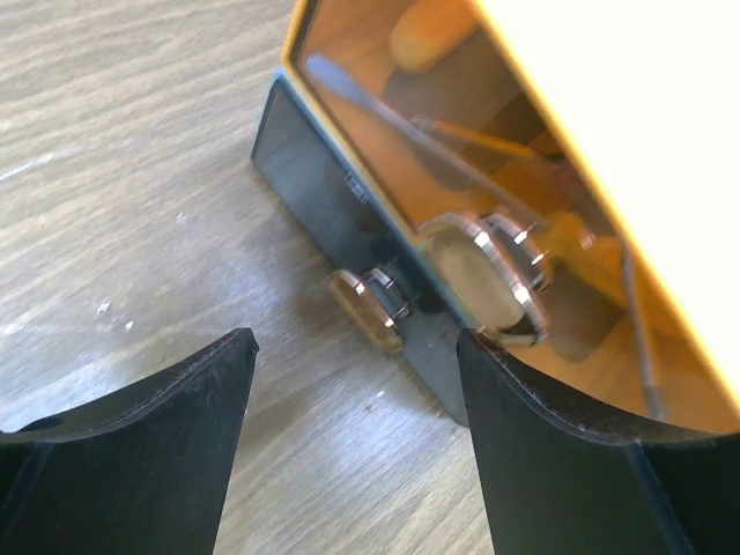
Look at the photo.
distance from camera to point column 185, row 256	0.191m.
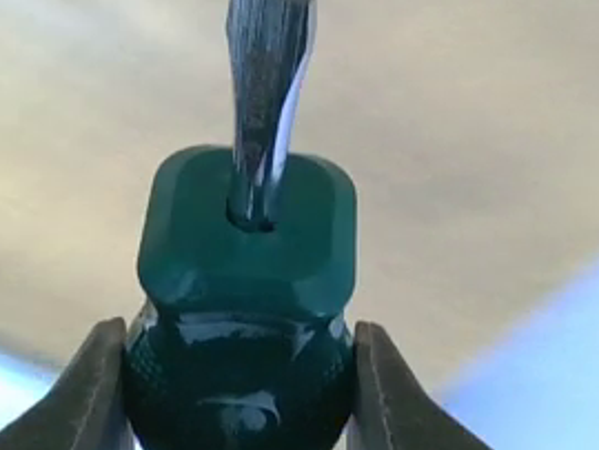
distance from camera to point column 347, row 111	0.231m.
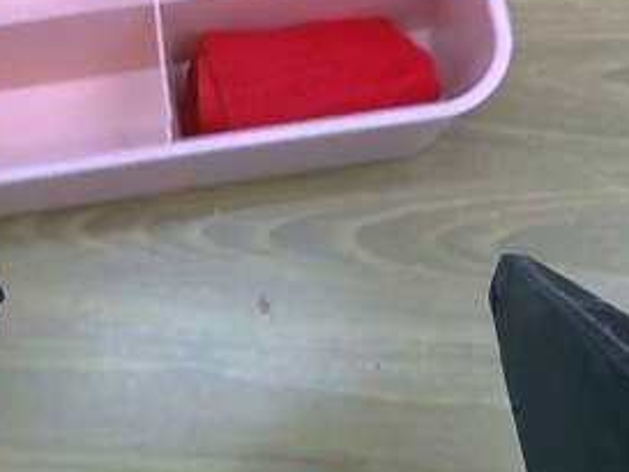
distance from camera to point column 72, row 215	0.373m.
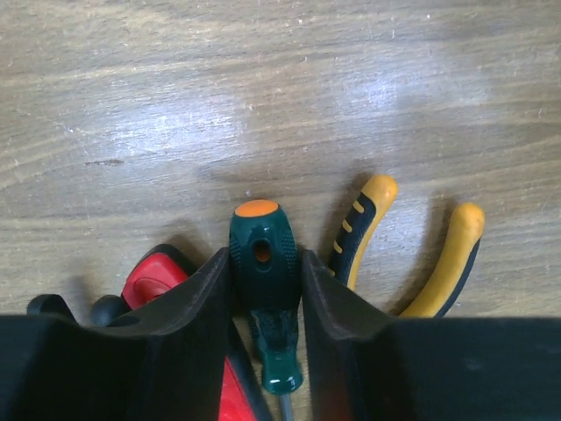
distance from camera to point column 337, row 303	0.087m.
